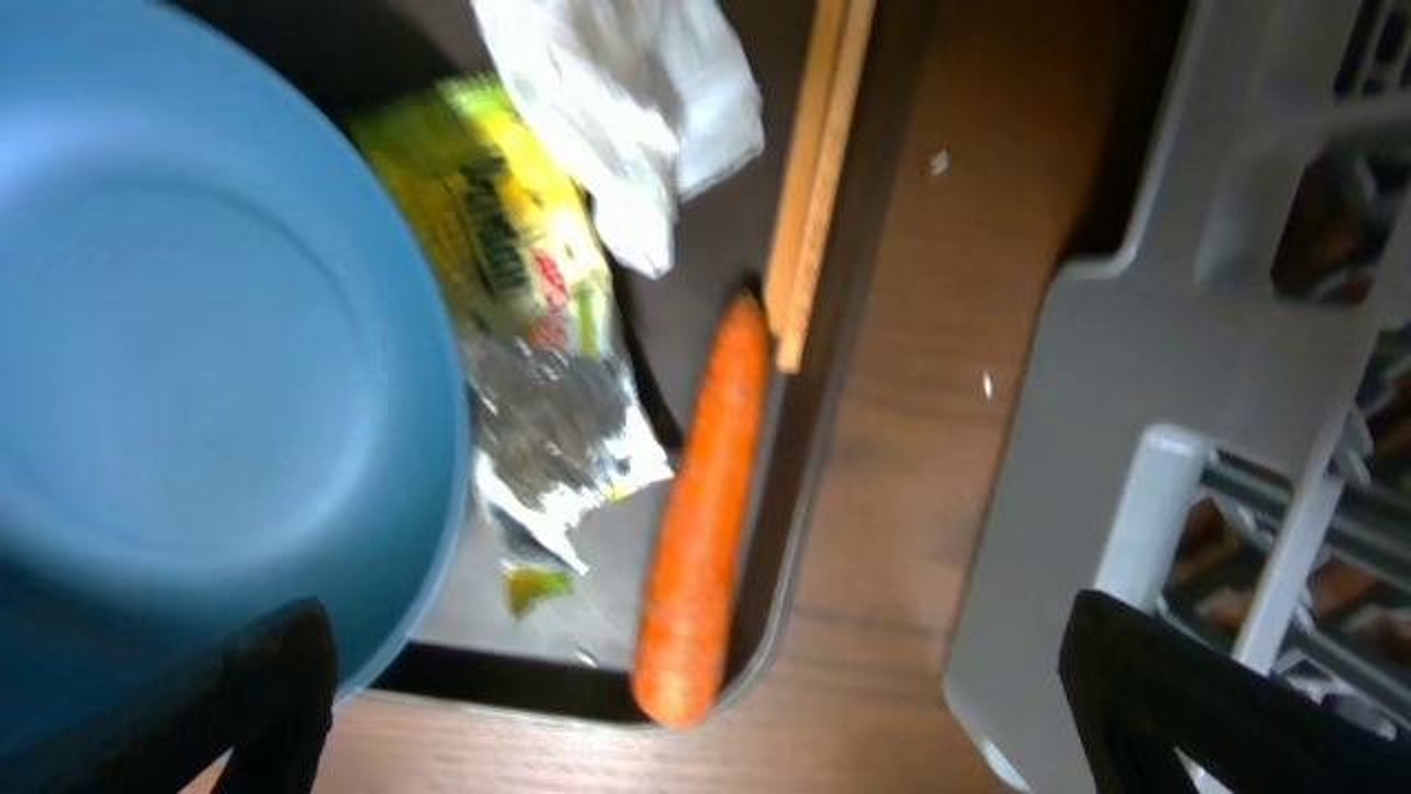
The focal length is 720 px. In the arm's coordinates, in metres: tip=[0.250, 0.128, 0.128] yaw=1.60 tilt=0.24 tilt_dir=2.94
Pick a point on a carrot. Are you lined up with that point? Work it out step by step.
Carrot: at (704, 519)
Where the gripper would land: (677, 421)
Offset right in the image ≈ 0.007 m
Offset up in the image ≈ -0.025 m
Image right, in the arm's axes = (cos(yaw), sin(yaw)) = (cos(1.60), sin(1.60)) = (-0.029, 1.000)
Image up, in the arm's axes = (-sin(yaw), cos(yaw)) = (-1.000, -0.029)
Move = offset right * image right + offset up * image up = 0.007 * (-0.029, 1.000) + (-0.025) * (-1.000, -0.029) = (0.025, 0.008) m
Goal = tip + move = (0.250, 0.128) + (0.025, 0.008) = (0.275, 0.136) m
Length of the move = sqrt(0.025^2 + 0.008^2) = 0.026 m
Lined up (within 0.02 m)? 0.026 >= 0.02, so no
